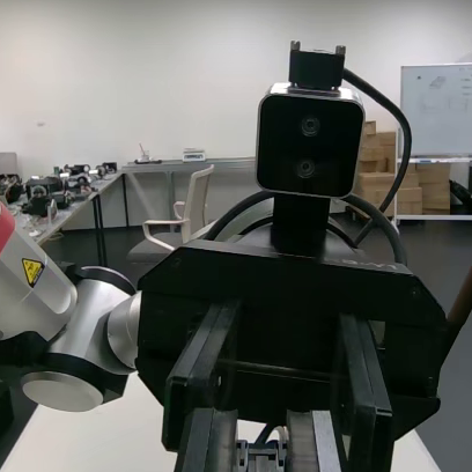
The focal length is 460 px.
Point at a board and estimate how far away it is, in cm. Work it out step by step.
Position in the image: (441, 110)
Endpoints: (464, 63), (466, 155)
Apparent size = √((466 - 464)² + (155 - 63)²) = 92 px
Actual size ≈ 94.1 cm
Depth = focal length × actual size / apparent size = 460 × 94.1 / 92 = 470.5 cm
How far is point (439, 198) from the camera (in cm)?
504.8
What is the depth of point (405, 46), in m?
5.243
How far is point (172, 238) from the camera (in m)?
2.927
